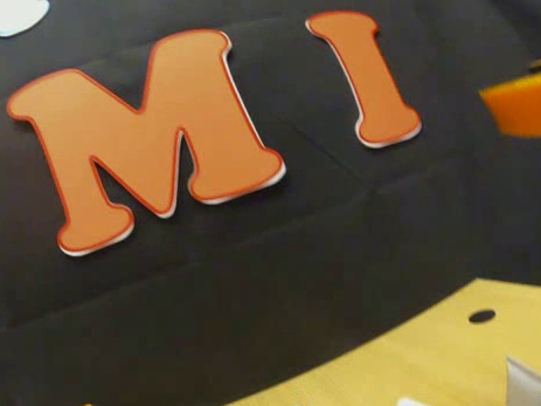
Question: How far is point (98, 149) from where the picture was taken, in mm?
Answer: Around 529 millimeters.

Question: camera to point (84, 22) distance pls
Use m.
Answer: Estimated at 0.54 meters.

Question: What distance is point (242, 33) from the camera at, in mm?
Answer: It's 616 millimeters away.

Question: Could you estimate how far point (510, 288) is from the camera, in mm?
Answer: Maybe 681 millimeters.

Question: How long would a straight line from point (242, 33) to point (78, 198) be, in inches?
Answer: It's about 17 inches.

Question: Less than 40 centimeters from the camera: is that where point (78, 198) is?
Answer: No.

